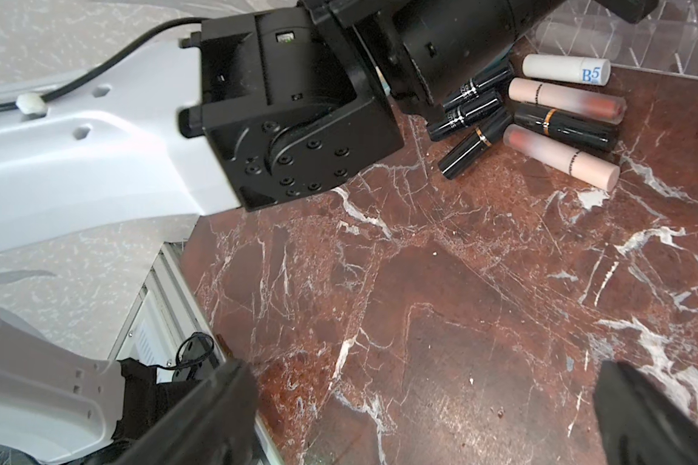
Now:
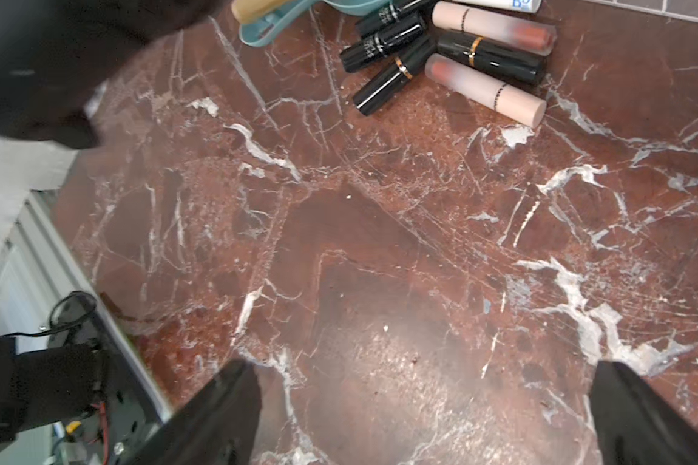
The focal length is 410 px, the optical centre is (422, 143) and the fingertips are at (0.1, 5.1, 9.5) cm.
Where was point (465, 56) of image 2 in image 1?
[539, 126]
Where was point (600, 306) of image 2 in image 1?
[687, 369]
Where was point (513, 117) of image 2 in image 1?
[588, 181]
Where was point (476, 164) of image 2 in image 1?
[554, 225]
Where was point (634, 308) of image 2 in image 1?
out of view
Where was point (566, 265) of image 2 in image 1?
[649, 326]
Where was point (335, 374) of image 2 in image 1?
[424, 424]
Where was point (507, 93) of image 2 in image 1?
[581, 159]
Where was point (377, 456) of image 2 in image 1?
out of view
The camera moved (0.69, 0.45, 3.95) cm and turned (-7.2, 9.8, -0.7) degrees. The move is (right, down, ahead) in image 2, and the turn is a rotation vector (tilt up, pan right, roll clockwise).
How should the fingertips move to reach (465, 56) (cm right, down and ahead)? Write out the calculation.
Match in image 1: (539, 126)
Lens distortion: small, but non-square pixels can throw off triangulation
Estimated depth ≈ 29.4 cm
Right of the camera ≈ 3.1 cm
Down from the camera ≈ -5.8 cm
From the fingertips = (right, down, depth) − fingertips = (3.1, -5.8, 29.4) − (0.1, 5.1, 9.5) = (3.0, -10.9, 19.9) cm
Between the fingers? no
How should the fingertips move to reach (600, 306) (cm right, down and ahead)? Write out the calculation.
Match in image 1: (687, 369)
Lens distortion: small, but non-square pixels can throw off triangulation
Estimated depth ≈ 23.7 cm
Right of the camera ≈ 10.3 cm
Down from the camera ≈ 8.8 cm
From the fingertips = (right, down, depth) − fingertips = (10.3, 8.8, 23.7) − (0.1, 5.1, 9.5) = (10.2, 3.7, 14.2) cm
Between the fingers? no
